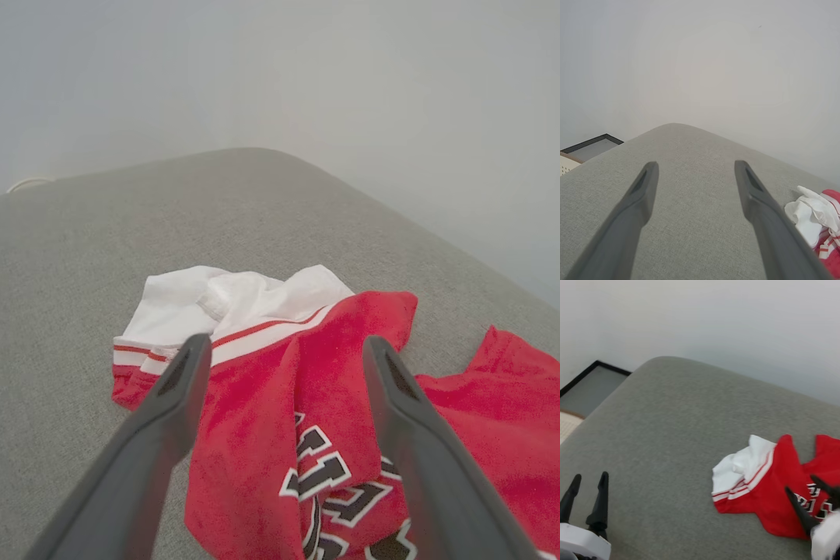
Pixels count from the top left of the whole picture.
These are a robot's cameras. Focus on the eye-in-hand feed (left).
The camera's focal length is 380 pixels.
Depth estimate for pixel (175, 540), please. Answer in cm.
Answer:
Roughly 19.4 cm
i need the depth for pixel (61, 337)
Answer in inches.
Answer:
Roughly 11.5 in
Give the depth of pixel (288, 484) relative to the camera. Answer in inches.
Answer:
Roughly 6.4 in
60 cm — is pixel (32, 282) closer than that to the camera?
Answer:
Yes
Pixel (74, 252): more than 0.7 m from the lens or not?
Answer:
No
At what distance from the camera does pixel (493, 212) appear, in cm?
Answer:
Roughly 53.0 cm
